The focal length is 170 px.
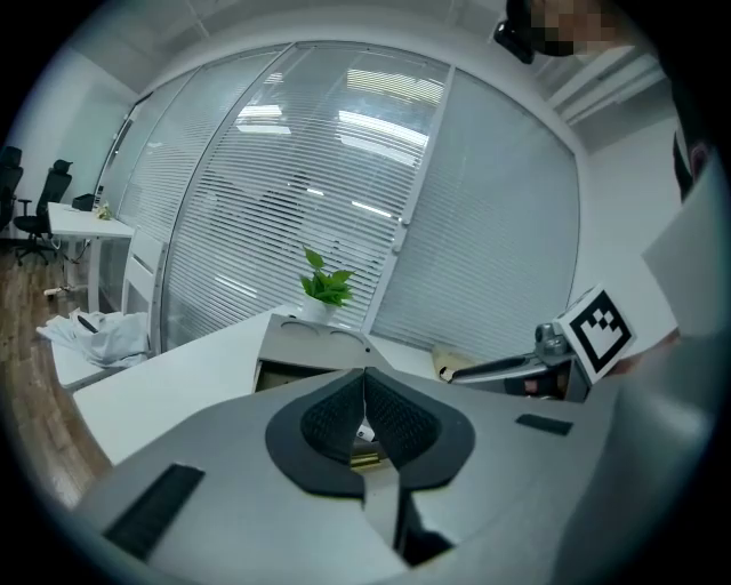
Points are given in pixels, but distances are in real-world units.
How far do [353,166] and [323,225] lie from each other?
270mm

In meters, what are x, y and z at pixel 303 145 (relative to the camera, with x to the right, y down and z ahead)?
(-0.254, -0.607, 0.577)

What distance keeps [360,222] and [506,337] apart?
837 mm

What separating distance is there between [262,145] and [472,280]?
1092 mm

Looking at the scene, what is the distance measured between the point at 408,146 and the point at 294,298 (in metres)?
0.776

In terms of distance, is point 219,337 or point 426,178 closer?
point 219,337

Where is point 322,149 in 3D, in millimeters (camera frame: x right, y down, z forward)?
(-168, -578, 580)

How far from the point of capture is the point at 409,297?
2.093 ft

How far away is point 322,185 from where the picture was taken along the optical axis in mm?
596

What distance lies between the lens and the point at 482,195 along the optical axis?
1.976 feet

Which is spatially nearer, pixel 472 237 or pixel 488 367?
pixel 488 367

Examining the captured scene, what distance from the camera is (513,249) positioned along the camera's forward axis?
62.3 centimetres

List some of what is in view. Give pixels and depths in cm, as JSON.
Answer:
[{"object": "potted green plant", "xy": [324, 281], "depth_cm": 48.5}, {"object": "box", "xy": [299, 344], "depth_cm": 28.6}]

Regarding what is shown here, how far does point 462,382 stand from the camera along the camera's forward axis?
15.7 cm

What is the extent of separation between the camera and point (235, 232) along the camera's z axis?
0.606 metres

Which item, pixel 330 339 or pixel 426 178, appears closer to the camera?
pixel 330 339

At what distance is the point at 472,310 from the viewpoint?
2.119 feet

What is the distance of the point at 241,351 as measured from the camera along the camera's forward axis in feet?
0.853
